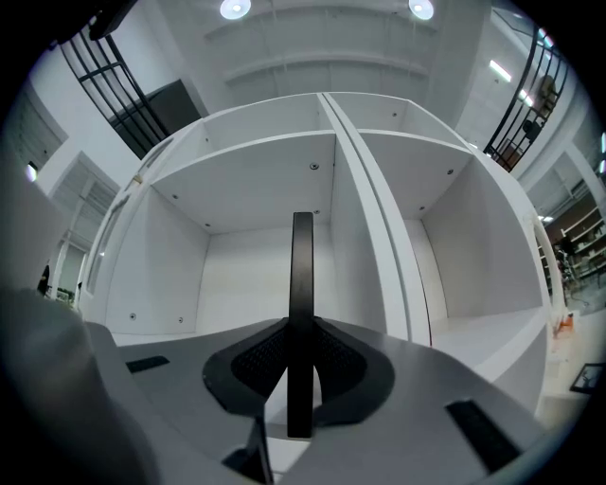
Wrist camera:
### What's the depth of the surface at <244, 262> in this frame (centimeters)? Just the number.
37.9

### What's the depth of the surface at <263, 329> in this frame (centimeters)? Just the number.
8.8

### What's the depth of the surface at <254, 284> in this frame (centimeters)? Just the number.
35.2

### What's the depth of the surface at <353, 290> in this frame (centimeters)? Just the number.
17.6

### What's the depth of the surface at <264, 163> in this frame (centimeters)? Just the number.
21.8

### What's the depth of the surface at <209, 266> in this frame (centimeters)? Just the number.
38.5

### Tell me how far into the scene the surface at <217, 271> sits, measured from the camera. In centimeters, please. Just the number.
37.7

### Distance, the surface at <353, 290> to the surface at <263, 329> (centimeters)? Just the number.
12.7

